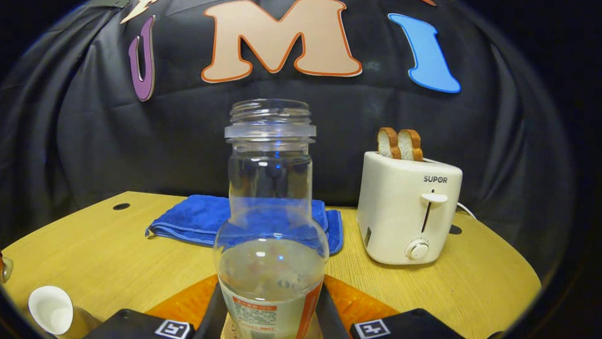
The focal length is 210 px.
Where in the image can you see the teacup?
(51, 309)

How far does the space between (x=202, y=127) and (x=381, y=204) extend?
0.441 metres

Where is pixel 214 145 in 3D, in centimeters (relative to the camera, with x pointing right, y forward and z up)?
(-21.2, 46.4, 7.1)

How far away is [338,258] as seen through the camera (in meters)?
0.272

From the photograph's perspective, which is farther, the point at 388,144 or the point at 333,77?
the point at 333,77

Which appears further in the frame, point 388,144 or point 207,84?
point 207,84

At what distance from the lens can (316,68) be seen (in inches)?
15.34

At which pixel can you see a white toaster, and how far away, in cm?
(409, 210), 22.0 cm

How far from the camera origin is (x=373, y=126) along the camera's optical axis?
41.9 centimetres

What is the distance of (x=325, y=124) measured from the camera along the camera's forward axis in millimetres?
427

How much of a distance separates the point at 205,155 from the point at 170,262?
0.328 m

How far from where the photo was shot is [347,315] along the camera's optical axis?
76 mm

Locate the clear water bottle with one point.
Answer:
(269, 259)

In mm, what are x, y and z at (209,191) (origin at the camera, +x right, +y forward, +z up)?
(-254, 510, -67)

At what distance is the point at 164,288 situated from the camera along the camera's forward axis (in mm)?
161

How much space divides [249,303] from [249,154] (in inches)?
2.99

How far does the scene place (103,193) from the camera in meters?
0.546

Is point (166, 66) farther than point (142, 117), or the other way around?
point (142, 117)

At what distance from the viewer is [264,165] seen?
0.077 metres

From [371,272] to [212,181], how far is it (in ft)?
1.476
